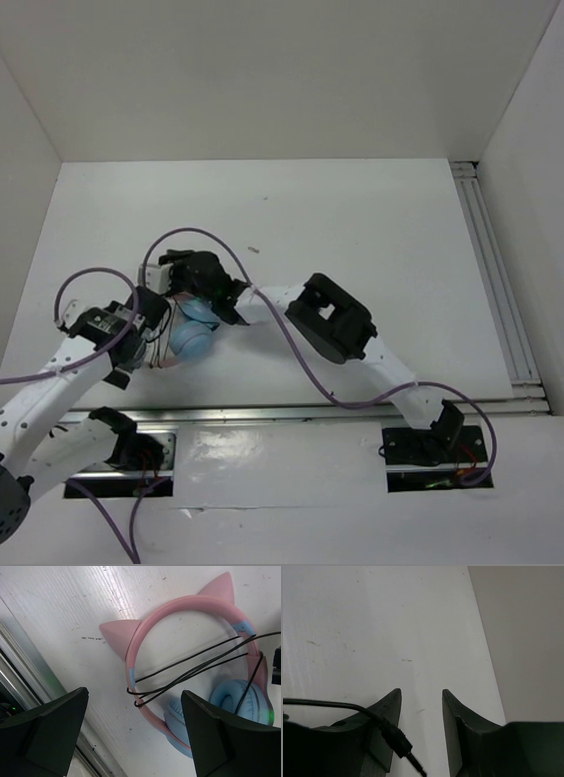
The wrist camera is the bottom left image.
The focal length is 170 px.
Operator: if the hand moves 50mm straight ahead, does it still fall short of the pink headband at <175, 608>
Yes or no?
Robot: yes
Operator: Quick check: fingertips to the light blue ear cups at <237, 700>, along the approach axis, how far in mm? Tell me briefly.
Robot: Approx. 24mm.
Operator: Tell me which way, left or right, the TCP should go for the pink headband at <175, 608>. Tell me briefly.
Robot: Right, no doubt.
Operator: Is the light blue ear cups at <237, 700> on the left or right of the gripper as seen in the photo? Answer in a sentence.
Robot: Pretty sure it's right.
